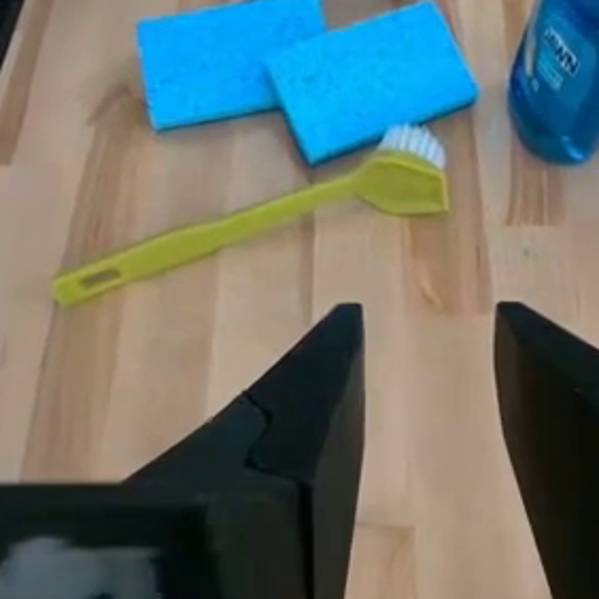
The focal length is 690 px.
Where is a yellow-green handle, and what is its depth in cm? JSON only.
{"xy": [177, 247], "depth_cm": 33.1}
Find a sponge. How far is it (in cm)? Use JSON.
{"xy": [204, 47], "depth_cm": 38.2}
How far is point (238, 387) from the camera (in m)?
0.310
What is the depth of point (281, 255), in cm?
34.4
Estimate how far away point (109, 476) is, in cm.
28.9
